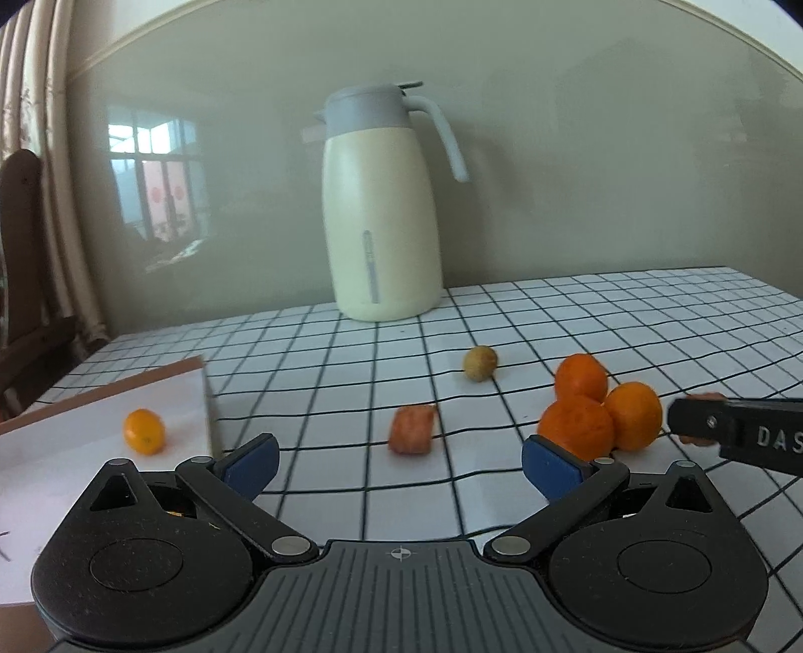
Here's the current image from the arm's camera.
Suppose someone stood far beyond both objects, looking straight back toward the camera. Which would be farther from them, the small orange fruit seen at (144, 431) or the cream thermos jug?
the small orange fruit
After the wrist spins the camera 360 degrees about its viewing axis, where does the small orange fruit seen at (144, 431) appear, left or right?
left
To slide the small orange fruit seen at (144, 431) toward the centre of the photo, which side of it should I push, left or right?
left
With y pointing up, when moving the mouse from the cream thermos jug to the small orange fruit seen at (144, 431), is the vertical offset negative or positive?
negative
